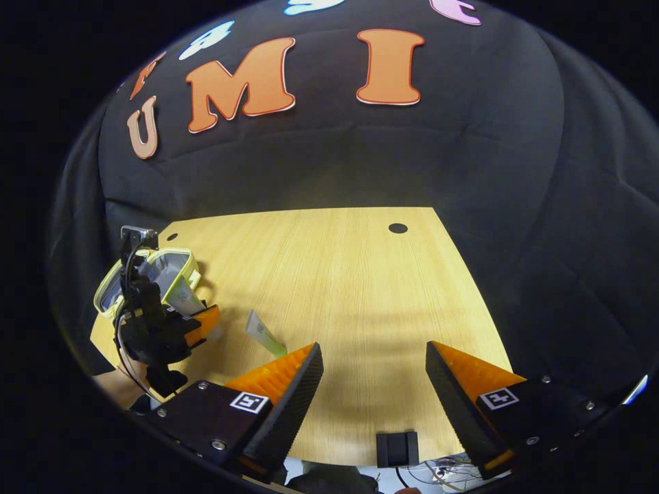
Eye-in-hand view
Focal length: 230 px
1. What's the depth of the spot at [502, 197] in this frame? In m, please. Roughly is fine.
About 0.53 meters.
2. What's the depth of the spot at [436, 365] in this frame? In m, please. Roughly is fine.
About 0.11 meters.
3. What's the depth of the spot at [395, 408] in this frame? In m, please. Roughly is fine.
About 0.22 meters.
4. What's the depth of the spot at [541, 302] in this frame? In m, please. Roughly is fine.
About 0.42 meters.
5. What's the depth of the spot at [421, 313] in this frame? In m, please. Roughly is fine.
About 0.36 meters.
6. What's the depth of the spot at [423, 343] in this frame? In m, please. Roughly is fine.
About 0.31 meters.
